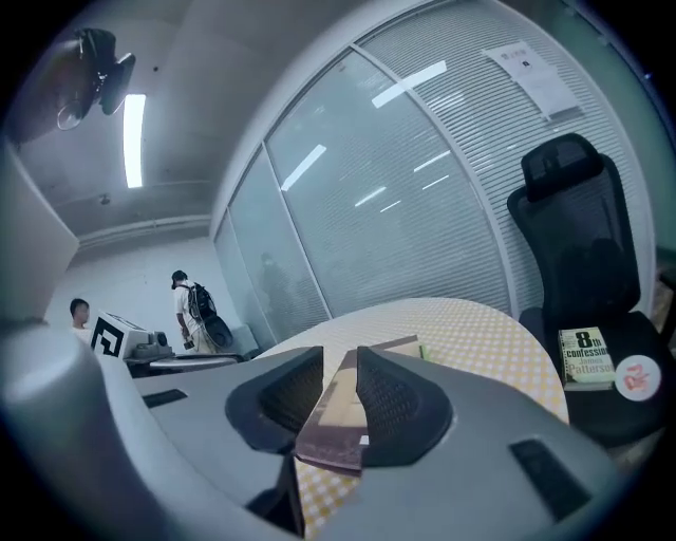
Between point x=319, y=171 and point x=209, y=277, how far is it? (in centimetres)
about 272.2 cm
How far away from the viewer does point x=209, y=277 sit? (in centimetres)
about 238.1 cm
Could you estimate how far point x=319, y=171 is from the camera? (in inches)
about 36.8 in
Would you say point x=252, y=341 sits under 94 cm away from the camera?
no
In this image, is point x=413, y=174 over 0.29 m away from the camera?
yes
